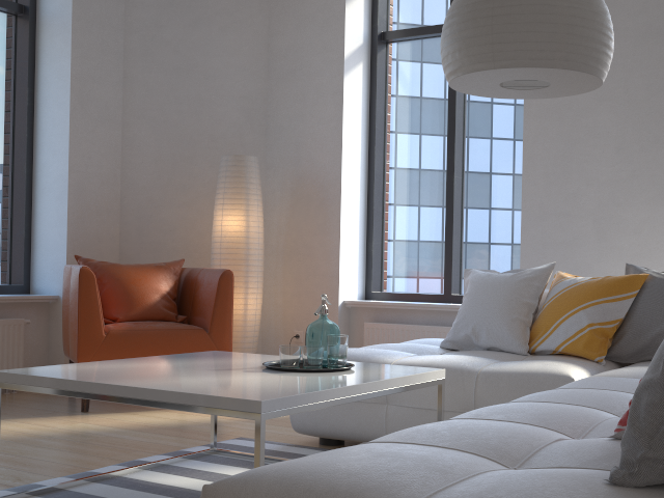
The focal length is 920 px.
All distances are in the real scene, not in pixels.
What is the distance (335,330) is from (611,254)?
2489 mm

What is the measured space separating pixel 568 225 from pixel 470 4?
8.49 ft

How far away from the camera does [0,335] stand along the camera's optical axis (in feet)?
18.6

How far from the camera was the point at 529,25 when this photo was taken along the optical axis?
2927mm

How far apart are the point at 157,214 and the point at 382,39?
201 centimetres

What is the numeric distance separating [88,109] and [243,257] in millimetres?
1419

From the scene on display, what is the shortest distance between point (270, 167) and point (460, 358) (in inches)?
120

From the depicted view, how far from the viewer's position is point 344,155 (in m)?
6.29

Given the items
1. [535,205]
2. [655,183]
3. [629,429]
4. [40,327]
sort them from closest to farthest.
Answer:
[629,429], [655,183], [535,205], [40,327]

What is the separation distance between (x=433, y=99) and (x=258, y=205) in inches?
56.6

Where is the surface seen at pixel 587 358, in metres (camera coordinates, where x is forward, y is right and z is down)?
(3.93, 1.11, 0.47)

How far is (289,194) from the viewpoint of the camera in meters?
6.49

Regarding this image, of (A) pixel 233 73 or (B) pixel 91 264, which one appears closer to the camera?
(B) pixel 91 264

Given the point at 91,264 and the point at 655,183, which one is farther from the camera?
the point at 91,264

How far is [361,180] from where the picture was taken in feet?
21.2

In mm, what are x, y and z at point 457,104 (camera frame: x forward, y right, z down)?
(6187, 843, -974)

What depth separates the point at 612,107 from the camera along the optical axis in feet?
17.2

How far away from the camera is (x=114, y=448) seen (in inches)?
159

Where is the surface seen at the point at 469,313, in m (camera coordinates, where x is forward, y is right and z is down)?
(4.40, 0.66, 0.31)

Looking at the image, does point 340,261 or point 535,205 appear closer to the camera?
point 535,205

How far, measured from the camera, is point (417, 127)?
255 inches

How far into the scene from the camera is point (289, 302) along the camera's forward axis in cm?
646

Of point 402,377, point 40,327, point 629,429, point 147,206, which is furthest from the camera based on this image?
point 147,206
